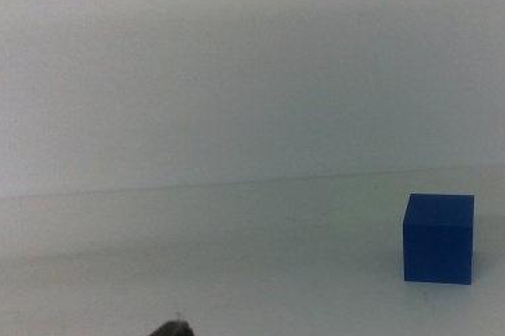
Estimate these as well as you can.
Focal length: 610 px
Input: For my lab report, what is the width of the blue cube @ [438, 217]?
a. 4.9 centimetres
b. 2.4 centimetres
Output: a
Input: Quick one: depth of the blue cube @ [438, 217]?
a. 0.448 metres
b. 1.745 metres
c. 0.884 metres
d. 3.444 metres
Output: a
